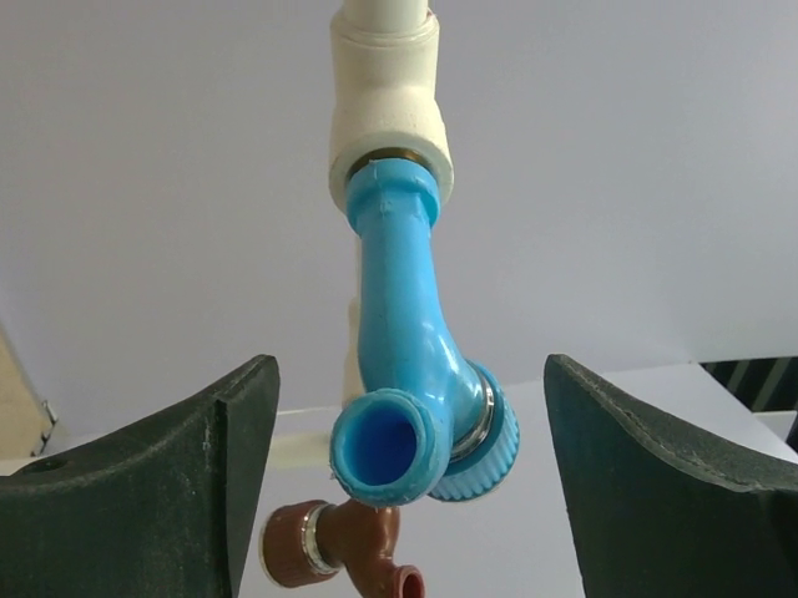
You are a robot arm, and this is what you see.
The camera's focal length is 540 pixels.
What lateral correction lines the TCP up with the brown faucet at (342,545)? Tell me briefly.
For the brown faucet at (342,545): 3.1 cm to the left.

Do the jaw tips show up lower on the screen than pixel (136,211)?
Yes.

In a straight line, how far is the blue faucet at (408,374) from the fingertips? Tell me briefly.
My estimate: 3.7 cm.

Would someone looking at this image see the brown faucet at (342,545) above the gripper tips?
No.

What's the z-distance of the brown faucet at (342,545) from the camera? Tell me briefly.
23.7 cm or so.

